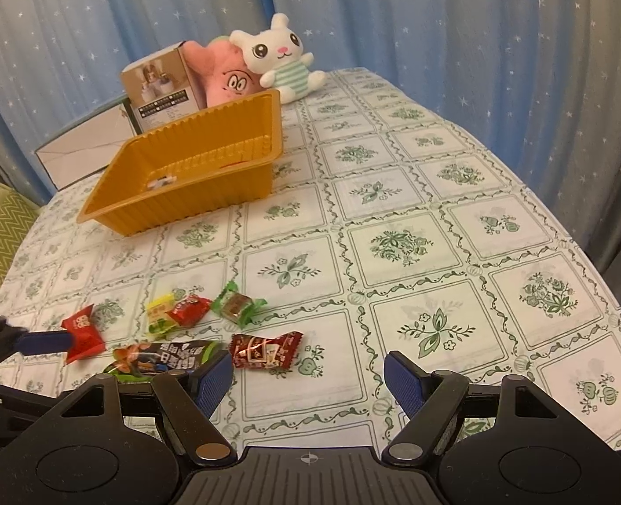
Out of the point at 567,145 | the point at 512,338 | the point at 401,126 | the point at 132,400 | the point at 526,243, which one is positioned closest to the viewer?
the point at 132,400

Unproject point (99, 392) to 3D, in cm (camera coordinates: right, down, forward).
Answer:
(-5.8, 3.7, 7.1)

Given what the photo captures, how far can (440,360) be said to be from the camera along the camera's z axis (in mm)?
195

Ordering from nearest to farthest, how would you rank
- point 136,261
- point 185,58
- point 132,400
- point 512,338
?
point 132,400
point 512,338
point 136,261
point 185,58

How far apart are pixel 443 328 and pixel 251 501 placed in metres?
0.199

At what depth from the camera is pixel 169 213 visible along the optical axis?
36.1 cm

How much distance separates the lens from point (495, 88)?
0.701 m

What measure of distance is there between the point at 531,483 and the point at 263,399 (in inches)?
7.39

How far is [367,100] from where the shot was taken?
20.26 inches

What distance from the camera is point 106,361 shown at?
24.8 cm

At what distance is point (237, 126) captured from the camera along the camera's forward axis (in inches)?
18.19

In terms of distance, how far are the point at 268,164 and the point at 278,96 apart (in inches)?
6.73

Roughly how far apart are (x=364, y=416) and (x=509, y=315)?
0.127 metres

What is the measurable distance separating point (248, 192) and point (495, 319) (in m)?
0.273

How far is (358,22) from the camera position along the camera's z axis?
0.659m

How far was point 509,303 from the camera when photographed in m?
0.210

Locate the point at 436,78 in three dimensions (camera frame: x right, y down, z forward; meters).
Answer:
(0.333, -0.471, 0.744)

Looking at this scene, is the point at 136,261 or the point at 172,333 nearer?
the point at 172,333

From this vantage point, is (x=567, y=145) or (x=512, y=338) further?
(x=567, y=145)

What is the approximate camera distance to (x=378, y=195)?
0.330m

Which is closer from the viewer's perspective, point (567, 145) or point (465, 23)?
point (465, 23)

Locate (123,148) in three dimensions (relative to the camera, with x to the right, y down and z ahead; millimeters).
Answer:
(-294, -171, 444)

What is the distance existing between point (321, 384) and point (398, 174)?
0.803 ft
